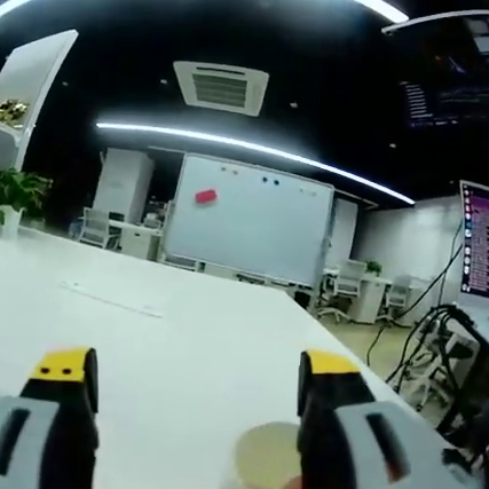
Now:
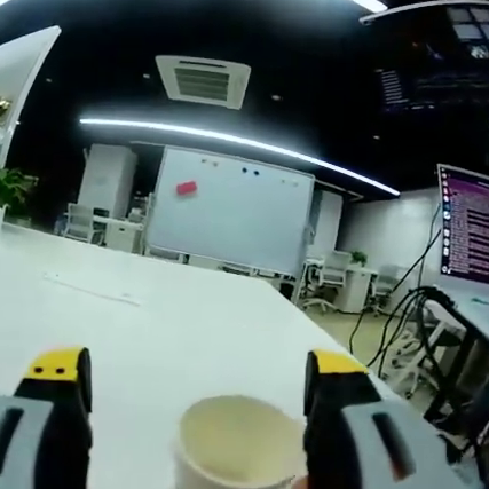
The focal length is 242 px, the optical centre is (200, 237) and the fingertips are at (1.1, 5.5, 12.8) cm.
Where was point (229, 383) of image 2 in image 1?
[241, 394]
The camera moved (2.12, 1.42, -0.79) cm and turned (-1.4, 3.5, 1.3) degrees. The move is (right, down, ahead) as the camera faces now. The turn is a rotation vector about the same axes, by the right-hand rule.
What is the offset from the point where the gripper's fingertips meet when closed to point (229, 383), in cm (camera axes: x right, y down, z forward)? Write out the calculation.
Match in image 1: (241, 394)
Lens distortion: too large to triangulate
Depth ≈ 27.7 cm
Right of the camera ≈ 3.8 cm
Down from the camera ≈ 19.3 cm
Offset = (right, down, depth) - fingertips = (3.8, 19.3, 27.7) - (1.1, 5.5, 12.8) = (2.7, 13.8, 14.9) cm
Is that point where the fingertips would close? no
